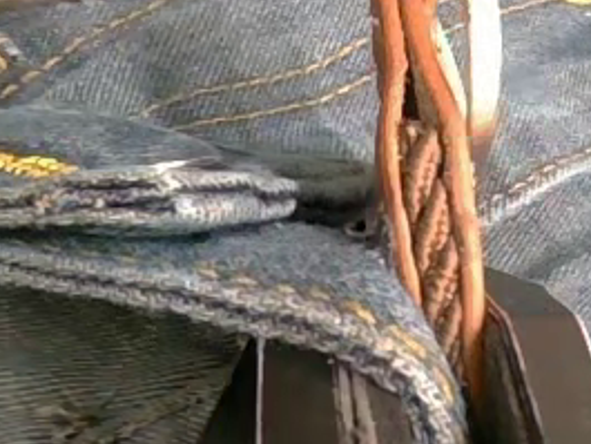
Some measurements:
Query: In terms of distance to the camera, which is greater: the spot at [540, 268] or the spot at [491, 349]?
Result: I think the spot at [540, 268].
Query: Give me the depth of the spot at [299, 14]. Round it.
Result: I'd say 0.16 meters.
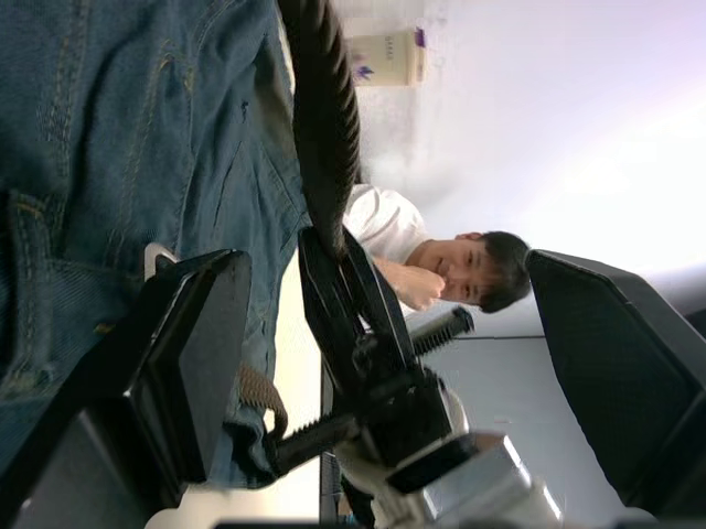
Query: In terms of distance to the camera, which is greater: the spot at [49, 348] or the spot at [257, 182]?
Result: I think the spot at [257, 182].
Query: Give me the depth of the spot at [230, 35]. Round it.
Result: I'd say 0.25 meters.
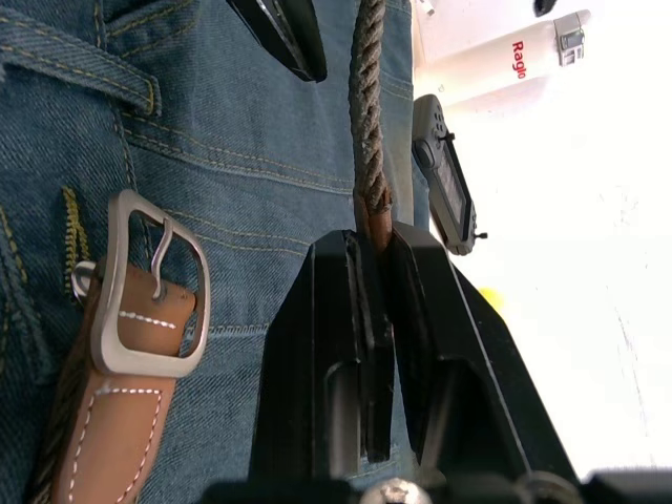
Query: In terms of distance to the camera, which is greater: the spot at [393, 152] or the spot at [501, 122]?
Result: I think the spot at [501, 122].
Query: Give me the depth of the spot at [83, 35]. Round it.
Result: I'd say 0.12 meters.
